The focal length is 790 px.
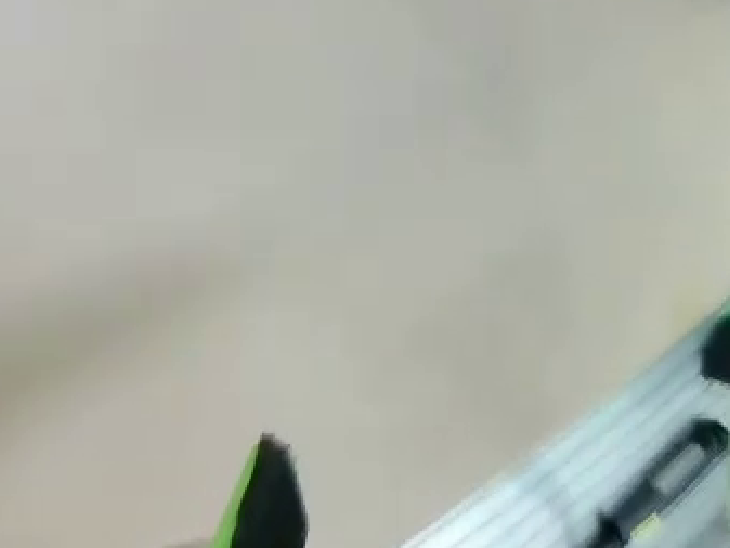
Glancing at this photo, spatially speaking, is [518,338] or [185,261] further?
[518,338]

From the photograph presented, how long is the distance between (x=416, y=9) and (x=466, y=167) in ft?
0.252

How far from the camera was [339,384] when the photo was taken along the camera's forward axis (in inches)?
13.58

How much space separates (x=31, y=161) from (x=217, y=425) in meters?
0.130

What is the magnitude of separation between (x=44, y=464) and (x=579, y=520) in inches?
22.89

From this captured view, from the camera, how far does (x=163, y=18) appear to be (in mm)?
260

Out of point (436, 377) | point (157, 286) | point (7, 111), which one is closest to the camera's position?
point (7, 111)

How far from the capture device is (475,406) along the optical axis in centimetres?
39.8

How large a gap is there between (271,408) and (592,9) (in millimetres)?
248

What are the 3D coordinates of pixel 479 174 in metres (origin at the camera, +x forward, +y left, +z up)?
(0.357, -0.053, 0.046)

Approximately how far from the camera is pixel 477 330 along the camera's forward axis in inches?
15.09

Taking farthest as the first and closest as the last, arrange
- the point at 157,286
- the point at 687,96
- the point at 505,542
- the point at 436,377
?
the point at 505,542 → the point at 687,96 → the point at 436,377 → the point at 157,286

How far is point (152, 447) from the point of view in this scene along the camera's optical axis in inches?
11.89

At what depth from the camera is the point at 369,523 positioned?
14.85 inches

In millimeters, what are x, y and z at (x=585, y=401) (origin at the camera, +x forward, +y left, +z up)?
(452, -130, -78)

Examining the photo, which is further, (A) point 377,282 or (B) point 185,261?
(A) point 377,282

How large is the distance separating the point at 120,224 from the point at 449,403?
0.191 meters

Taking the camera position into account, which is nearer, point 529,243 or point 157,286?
point 157,286

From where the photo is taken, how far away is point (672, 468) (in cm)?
77.4

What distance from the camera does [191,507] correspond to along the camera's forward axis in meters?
0.319

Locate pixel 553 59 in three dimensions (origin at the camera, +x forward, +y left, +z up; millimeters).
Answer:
(363, -91, 104)

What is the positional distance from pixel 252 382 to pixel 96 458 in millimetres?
71

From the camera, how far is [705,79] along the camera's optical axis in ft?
1.432
